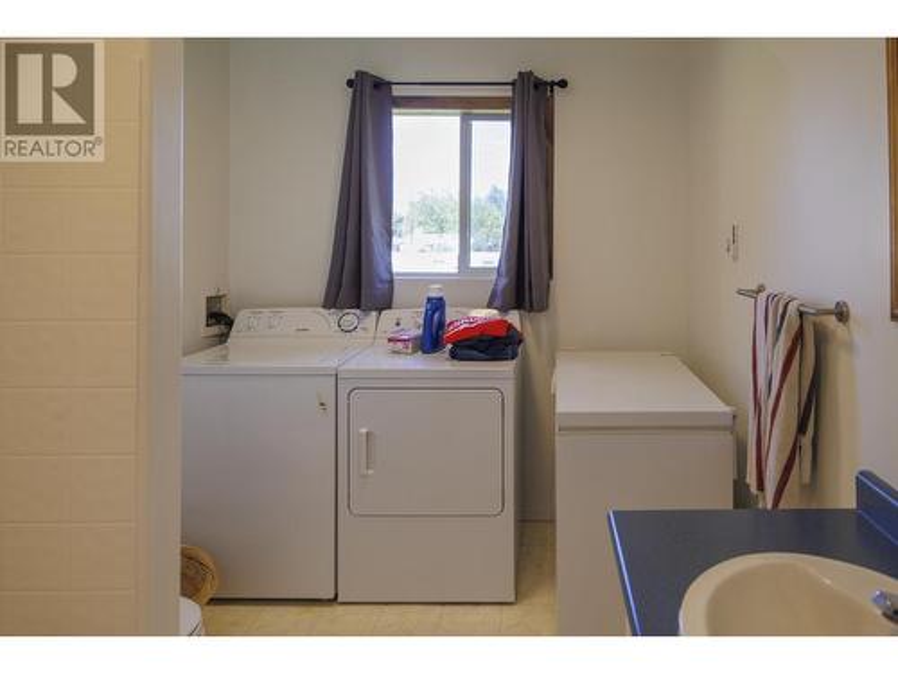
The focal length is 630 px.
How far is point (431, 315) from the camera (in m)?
2.811
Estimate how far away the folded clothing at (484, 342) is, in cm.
261.1
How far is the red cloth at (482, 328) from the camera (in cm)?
262.5
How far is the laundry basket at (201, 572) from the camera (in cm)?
231.6
